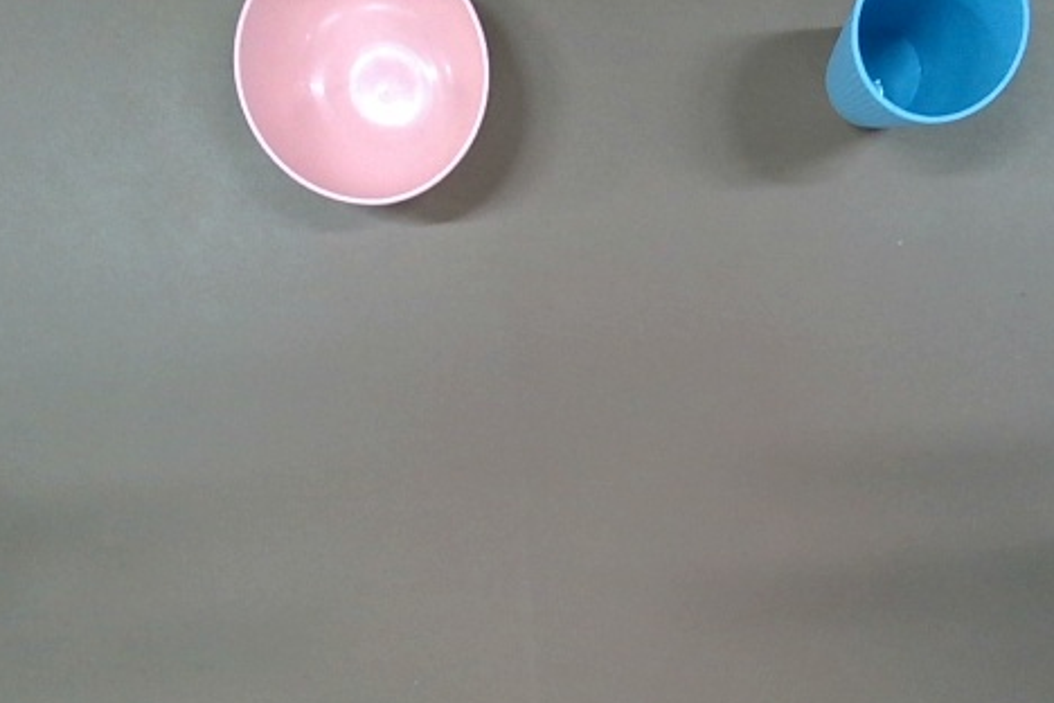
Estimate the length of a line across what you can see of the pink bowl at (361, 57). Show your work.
Physical size: about 13.6 cm
Opposite edges: (235, 72), (487, 72)
Size in pixels = 487 - 235 = 252 px
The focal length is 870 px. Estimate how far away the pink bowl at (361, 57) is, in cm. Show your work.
Depth = focal length * physical size / size in pixels = 870 * 13.6 / 252 = 47.0 cm
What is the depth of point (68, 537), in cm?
58.1
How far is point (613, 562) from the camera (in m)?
0.581
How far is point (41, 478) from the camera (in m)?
0.572
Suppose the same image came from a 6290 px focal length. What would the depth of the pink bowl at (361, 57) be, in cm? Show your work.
Depth = focal length * physical size / size in pixels = 6290 * 13.6 / 252 = 339.5 cm
